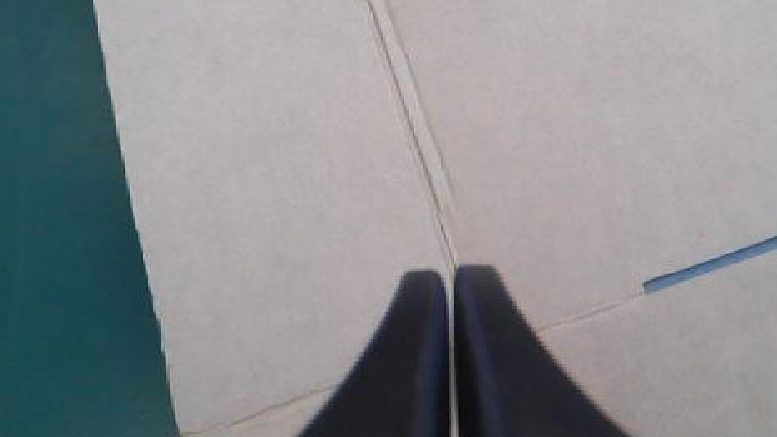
Along the approach direction, how far must the gripper still advance to reach the box @ (579,5), in cm?
Answer:
20.3 cm
You're looking through the wrist camera. How would you move to aim straight at the box @ (579,5), in cm?
Answer:
Right by 5.3 cm and up by 0.0 cm
